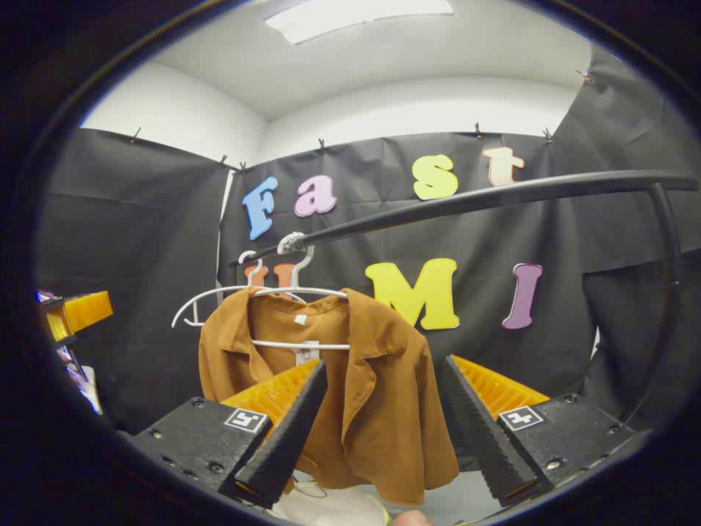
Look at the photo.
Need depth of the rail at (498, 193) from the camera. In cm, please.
14.0 cm
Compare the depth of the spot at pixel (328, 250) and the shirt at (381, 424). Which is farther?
The spot at pixel (328, 250)
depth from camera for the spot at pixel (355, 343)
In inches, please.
11.6 in
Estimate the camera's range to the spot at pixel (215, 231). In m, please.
1.053 m
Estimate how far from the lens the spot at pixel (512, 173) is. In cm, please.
90.0 cm
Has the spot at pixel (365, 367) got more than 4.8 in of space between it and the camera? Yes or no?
Yes
